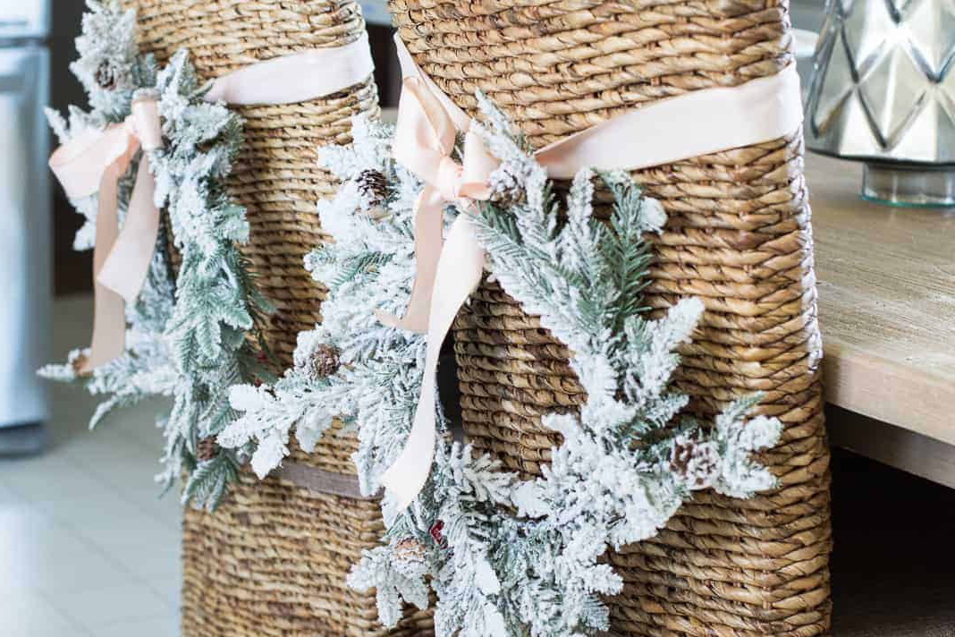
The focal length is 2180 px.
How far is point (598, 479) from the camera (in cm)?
177.6
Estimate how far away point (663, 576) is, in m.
1.87
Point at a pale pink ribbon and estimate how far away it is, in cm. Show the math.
Position in the image: (562, 161)
Endpoints: (379, 316), (790, 64)
Apparent size = √((790 - 379)² + (316 - 64)²) = 482 px
True size ≈ 40.4 cm
Distance from the camera = focal length × true size / apparent size = 2180 × 40.4 / 482 = 182.7 cm
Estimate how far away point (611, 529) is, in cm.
181.3
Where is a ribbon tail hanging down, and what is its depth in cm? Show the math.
Position in the image: (441, 321)
Endpoints: (401, 510), (467, 218)
Apparent size = √((467 - 401)² + (510 - 218)²) = 299 px
True size ≈ 25.4 cm
Distance from the camera = focal length × true size / apparent size = 2180 × 25.4 / 299 = 185.2 cm
